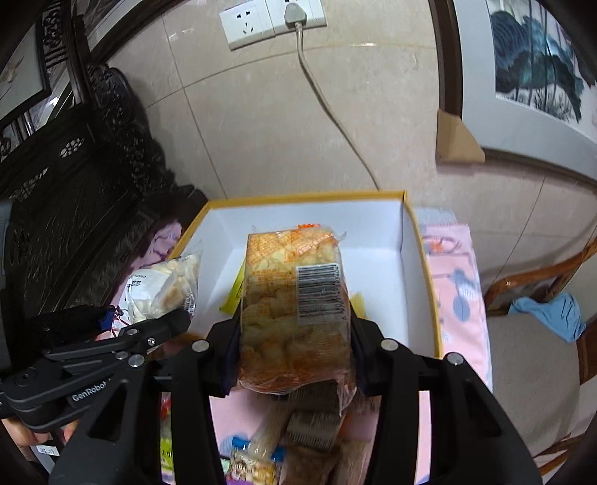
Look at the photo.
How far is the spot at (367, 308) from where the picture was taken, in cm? 31 centimeters
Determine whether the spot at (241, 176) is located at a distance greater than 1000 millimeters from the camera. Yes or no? No
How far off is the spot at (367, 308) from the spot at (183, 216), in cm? 45 centimeters
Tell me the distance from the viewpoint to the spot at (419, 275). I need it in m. 0.23 meters
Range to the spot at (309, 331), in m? 0.08 meters
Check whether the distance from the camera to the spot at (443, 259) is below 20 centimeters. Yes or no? No
